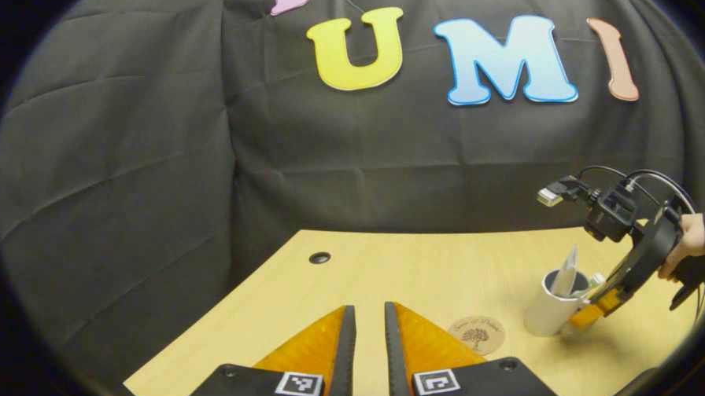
The camera sees pixel (234, 148) at a depth of 939mm.
The round brown coaster seen at (476, 334) and pixel (475, 22) sit about 899mm from each other.
The distance from the camera to the light wooden desk seen at (411, 274) comes out to 559mm.
The Euclidean distance from the light wooden desk seen at (411, 274) to the cup seen at (548, 309) measures 336mm.
Of the pair the round brown coaster seen at (476, 334) and the cup seen at (548, 309), the one farther out is the round brown coaster.
